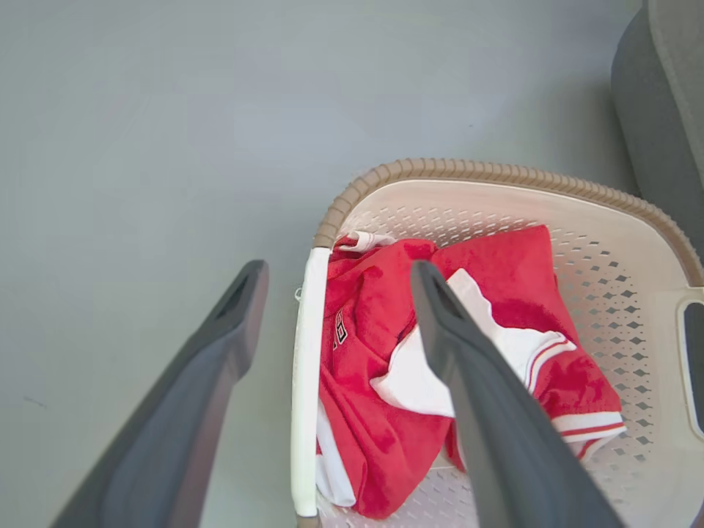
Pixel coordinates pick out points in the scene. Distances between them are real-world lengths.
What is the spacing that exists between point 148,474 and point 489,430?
5.6 cm

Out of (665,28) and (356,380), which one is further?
(665,28)

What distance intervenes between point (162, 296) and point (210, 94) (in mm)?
179

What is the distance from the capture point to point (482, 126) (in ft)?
1.313

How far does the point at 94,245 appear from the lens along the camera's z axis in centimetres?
25.4

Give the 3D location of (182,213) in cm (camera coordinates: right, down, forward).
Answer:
(-13.7, -4.1, 27.9)

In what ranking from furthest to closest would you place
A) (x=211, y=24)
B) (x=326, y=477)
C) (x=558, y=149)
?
(x=558, y=149)
(x=211, y=24)
(x=326, y=477)

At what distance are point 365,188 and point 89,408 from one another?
0.799 feet

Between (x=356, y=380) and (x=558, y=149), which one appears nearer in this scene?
(x=356, y=380)

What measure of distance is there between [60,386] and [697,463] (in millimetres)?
434

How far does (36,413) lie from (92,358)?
0.049 meters

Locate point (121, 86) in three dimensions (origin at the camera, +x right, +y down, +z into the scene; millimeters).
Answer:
(-192, -149, 277)

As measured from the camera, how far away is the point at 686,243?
0.257m

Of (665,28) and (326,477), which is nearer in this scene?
(326,477)

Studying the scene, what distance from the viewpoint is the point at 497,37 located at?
0.432 m

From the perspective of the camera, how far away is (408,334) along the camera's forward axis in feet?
0.878

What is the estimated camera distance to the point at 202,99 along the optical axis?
0.299 m

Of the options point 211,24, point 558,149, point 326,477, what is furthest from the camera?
point 558,149

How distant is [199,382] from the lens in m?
0.068

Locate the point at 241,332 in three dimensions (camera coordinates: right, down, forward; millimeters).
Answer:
(-26, 16, 82)

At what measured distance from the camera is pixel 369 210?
8.96 inches

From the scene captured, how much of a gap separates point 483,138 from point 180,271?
13.30 inches

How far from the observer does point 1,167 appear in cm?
23.8
